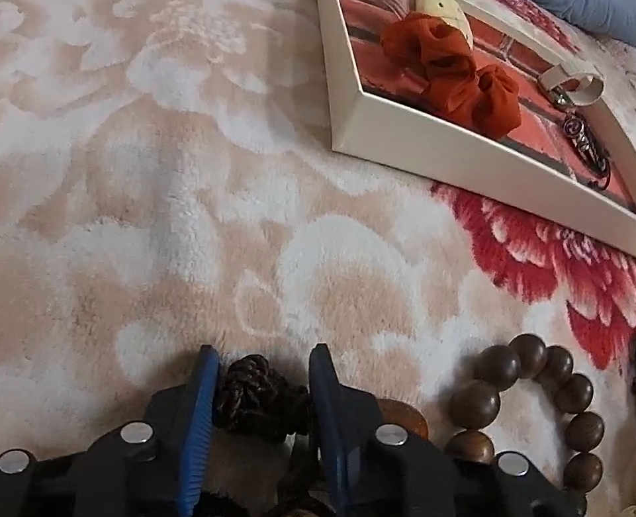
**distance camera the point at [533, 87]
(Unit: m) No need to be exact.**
0.34 meters.

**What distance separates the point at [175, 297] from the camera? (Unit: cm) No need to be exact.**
12 centimeters.

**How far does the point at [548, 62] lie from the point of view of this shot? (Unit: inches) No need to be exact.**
14 inches.

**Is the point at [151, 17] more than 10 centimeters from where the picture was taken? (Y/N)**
Y.

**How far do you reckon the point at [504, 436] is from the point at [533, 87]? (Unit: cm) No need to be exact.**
34 centimeters.

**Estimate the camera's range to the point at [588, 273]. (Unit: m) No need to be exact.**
0.22 meters.

